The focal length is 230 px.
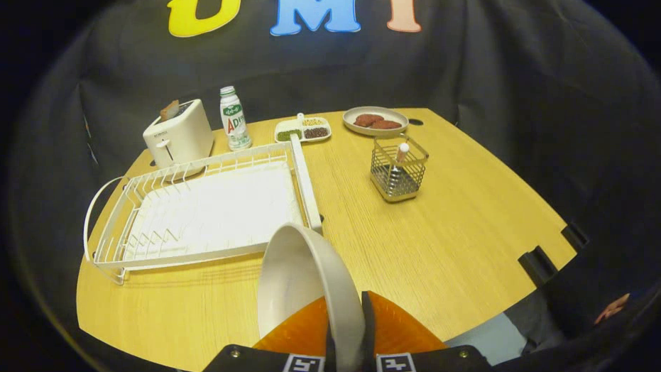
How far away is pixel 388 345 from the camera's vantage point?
71mm

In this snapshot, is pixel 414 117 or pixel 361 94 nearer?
pixel 414 117

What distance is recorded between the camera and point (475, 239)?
0.286 m

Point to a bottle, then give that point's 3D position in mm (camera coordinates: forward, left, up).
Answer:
[234,118], at (510, 234, 188)

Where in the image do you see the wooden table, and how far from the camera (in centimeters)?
(462,237), 29.3 centimeters

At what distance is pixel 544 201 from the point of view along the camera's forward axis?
34.1cm

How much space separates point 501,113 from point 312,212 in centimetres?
102.5

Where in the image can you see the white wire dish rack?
[206,212]

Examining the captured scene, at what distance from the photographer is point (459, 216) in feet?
1.079

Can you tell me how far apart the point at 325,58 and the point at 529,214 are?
0.874 metres

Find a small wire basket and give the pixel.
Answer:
(398, 167)

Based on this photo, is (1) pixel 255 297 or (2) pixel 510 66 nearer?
(1) pixel 255 297

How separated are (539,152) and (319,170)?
0.887 m

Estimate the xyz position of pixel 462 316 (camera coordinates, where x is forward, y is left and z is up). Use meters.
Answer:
(0.193, -0.148, -0.170)

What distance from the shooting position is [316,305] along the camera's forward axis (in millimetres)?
112

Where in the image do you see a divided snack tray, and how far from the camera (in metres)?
(302,129), 0.625 metres

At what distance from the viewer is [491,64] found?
0.719m

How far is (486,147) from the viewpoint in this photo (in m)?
0.907

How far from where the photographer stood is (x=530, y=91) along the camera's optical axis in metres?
0.602

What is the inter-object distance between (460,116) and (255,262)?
1.156 metres

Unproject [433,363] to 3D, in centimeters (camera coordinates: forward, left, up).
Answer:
(4.9, -3.2, -6.7)

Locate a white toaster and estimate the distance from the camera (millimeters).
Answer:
[178, 134], 416 millimeters

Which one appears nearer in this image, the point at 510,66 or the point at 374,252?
the point at 374,252
